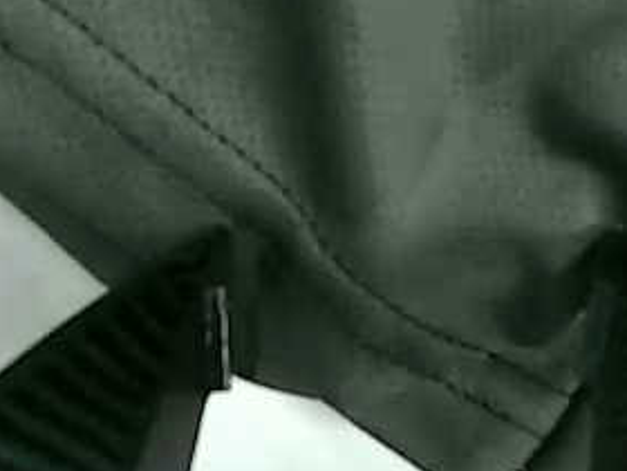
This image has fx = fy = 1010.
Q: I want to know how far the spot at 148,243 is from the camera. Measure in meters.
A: About 0.128 m.
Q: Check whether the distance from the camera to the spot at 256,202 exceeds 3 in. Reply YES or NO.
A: YES.
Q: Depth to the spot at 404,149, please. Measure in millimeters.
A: About 123 mm.
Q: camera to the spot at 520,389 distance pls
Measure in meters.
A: About 0.143 m.
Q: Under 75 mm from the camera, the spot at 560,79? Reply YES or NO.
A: NO.
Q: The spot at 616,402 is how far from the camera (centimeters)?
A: About 10.0 cm.
